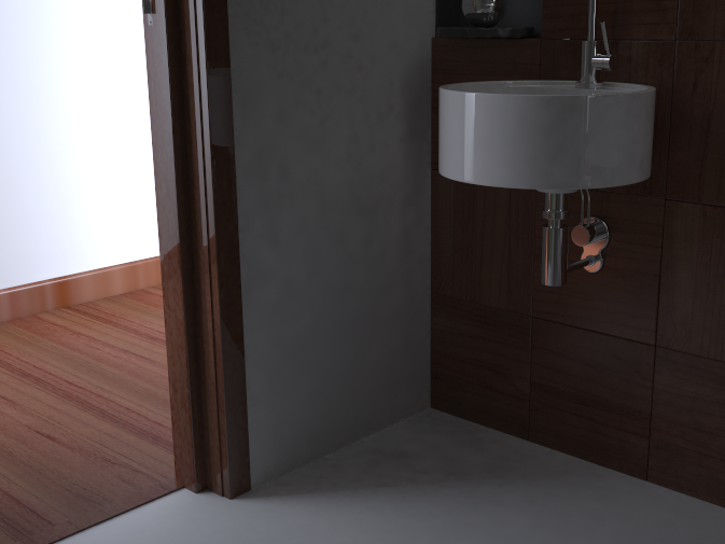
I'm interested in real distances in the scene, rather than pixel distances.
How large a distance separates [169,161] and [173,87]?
0.48 feet

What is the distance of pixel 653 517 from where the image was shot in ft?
6.39

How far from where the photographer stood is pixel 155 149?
196 cm

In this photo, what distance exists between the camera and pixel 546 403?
225 centimetres

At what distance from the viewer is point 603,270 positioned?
2067 mm

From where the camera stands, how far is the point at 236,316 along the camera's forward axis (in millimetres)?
1989

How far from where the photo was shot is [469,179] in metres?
1.76

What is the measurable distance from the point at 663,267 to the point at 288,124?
84cm

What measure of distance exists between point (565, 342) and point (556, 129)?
2.21 feet

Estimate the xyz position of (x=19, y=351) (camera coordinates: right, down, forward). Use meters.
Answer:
(-1.06, 0.25, 3.01)

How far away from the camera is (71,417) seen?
2.50 meters

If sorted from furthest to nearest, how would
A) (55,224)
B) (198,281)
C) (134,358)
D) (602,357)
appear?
(55,224), (134,358), (602,357), (198,281)

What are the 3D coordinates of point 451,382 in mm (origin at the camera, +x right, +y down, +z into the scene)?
(230, 285, 2452)

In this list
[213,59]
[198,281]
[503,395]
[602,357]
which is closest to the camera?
[213,59]

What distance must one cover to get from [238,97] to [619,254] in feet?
2.84

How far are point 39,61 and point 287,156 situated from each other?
1.62 m

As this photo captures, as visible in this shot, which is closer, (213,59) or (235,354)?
(213,59)

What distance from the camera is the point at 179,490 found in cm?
211

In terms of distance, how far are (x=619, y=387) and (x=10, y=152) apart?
7.18 feet

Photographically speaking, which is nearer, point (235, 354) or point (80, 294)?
point (235, 354)

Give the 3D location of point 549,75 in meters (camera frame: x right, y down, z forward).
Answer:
(0.41, -0.43, 2.07)

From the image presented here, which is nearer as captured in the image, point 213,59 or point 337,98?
point 213,59

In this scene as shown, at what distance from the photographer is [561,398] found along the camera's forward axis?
2.22 metres
